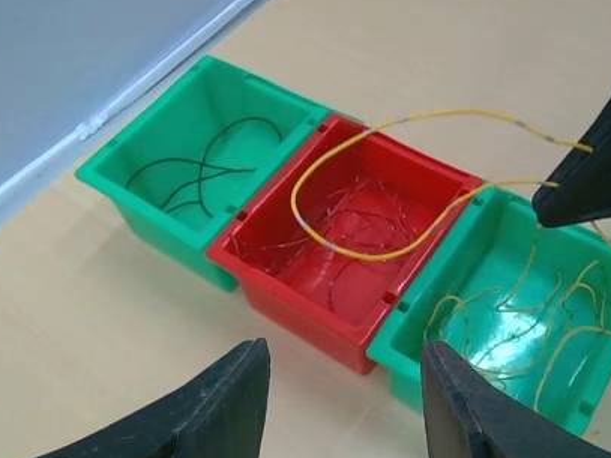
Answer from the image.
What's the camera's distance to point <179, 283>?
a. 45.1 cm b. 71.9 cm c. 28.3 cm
a

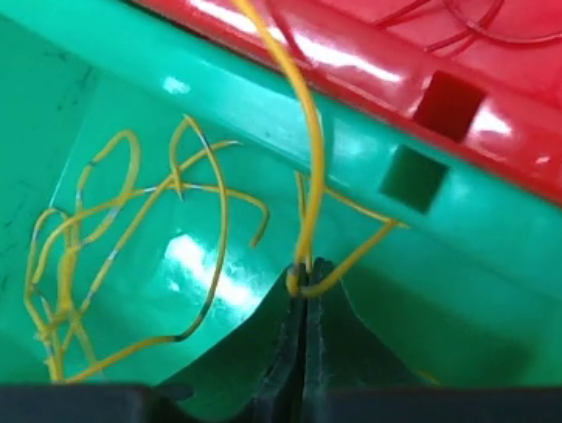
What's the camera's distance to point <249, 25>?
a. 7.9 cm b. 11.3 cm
a

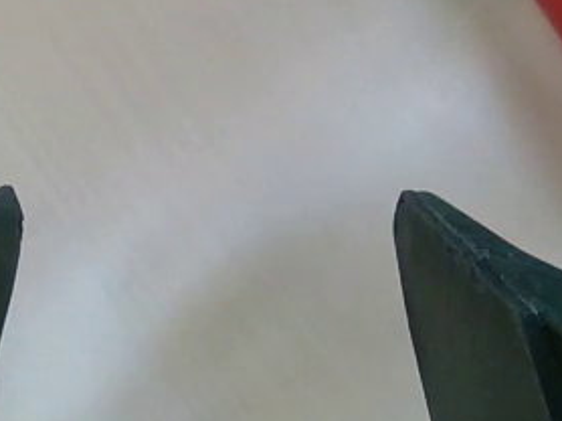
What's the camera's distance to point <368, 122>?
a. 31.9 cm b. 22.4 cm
a

